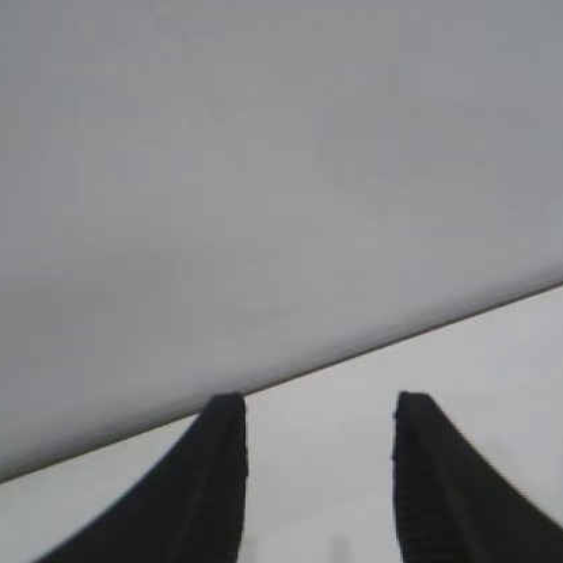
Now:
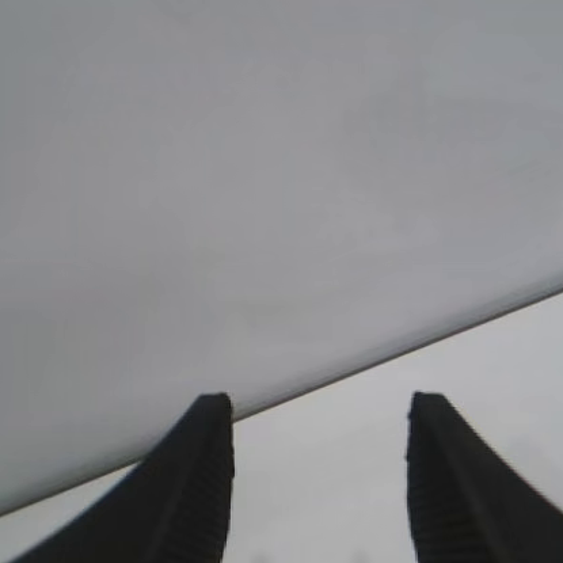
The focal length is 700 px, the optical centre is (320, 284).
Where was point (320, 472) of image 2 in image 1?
[306, 463]
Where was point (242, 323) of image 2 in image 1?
[229, 300]
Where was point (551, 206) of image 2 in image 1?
out of view
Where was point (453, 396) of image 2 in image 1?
[449, 388]
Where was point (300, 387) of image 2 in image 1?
[287, 372]
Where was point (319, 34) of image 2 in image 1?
out of view
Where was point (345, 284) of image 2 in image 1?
[341, 262]
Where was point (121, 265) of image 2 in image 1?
[99, 227]
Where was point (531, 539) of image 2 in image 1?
on the gripper
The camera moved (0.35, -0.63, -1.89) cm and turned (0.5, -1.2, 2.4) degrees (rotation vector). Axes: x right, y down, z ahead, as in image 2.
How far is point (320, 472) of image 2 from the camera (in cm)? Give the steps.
Match in image 1: (306, 463)
Lens distortion: small
With the camera's turn undone = (306, 463) rotated by (-0.5, 1.2, -2.4) degrees = (328, 470)
Shift in x = 328 - 320 = 8 px, too small to triangulate
Depth ≈ 30.4 cm
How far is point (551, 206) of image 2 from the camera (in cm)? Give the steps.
Match in image 1: out of view, so can't triangulate
Depth ≈ 29.4 cm
